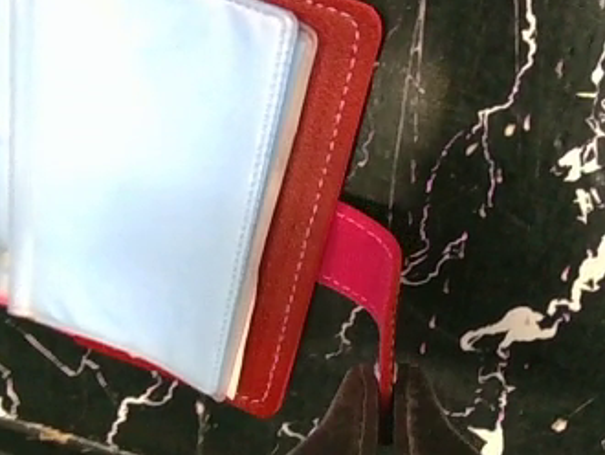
Report the depth value at the spot at [517, 171]. [centimetres] A rough figure will do.
Answer:
approximately 15 cm
So is the spot at [129, 66] further from the camera than 6 cm, would you say?
Answer:
yes
What's the depth of the spot at [61, 204] in this frame? [centimetres] A rough figure will do.
Answer:
approximately 17 cm
Guess how far the spot at [316, 226] is from the lens. [centimetres] A rough figure will do.
Answer:
approximately 16 cm
Depth to the holder near [85, 118], please. [centimetres] A rough figure will do.
Answer:
approximately 16 cm
Out of the spot at [87, 318] and the spot at [307, 169], which one is the farther away?
Answer:
the spot at [87, 318]
Using depth, how far is the holder near [85, 118] from the spot at [307, 169]? [centimetres] A rough figure will do.
Answer:
approximately 5 cm
What is the depth value of the spot at [550, 454]? [centimetres] A rough figure will do.
Answer:
approximately 17 cm
